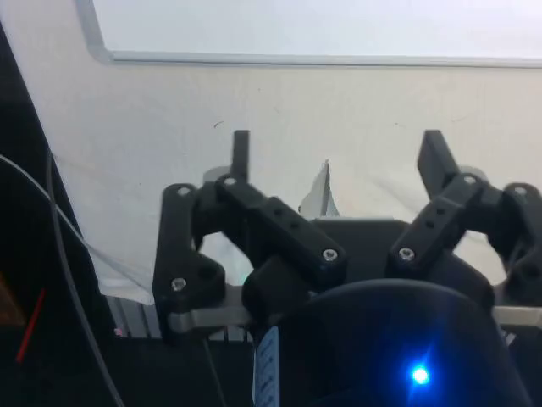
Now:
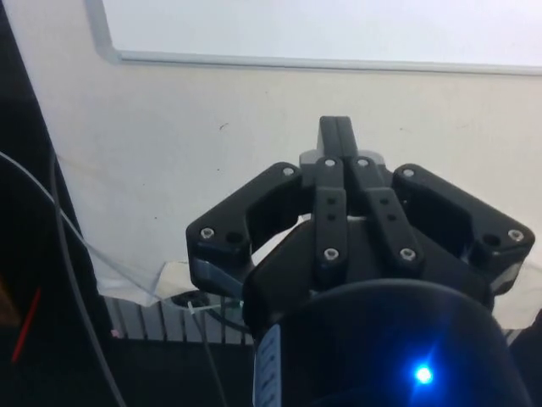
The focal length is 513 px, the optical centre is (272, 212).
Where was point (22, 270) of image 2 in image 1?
[25, 270]
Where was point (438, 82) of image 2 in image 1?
[432, 76]
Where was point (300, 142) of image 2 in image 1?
[295, 138]
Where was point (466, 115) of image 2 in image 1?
[462, 109]
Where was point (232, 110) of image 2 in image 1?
[226, 108]
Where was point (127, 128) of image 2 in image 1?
[122, 128]
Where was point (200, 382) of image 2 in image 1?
[203, 380]
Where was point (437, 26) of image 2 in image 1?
[430, 20]
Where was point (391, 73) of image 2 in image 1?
[385, 68]
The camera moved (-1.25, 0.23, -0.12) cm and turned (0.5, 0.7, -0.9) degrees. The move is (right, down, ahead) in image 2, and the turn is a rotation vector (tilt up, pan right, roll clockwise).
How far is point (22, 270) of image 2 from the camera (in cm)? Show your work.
In image 1: (25, 270)
Lens distortion: small
Without the rotation = (25, 270) rotated by (-0.5, -0.7, 0.9) degrees = (16, 271)
Disparity in x = 16 - 22 = -6 px, too small to triangulate
Depth by eye: about 114.2 cm
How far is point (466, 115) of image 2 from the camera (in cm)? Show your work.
In image 1: (462, 109)
Lens distortion: small
Without the rotation = (462, 109) rotated by (-0.5, -0.7, 0.9) degrees = (456, 117)
Disparity in x = 456 - 466 = -10 px
Pixels from centre = 456 - 272 = 184 px
Depth = (focal length * move right - pixels from centre * move ahead) / disparity = (513 * (-1.25) - 184 * (-0.12)) / (-10) = (-641.25 - (-22.08)) / (-10) = -619.17 / (-10) = 61.9 cm
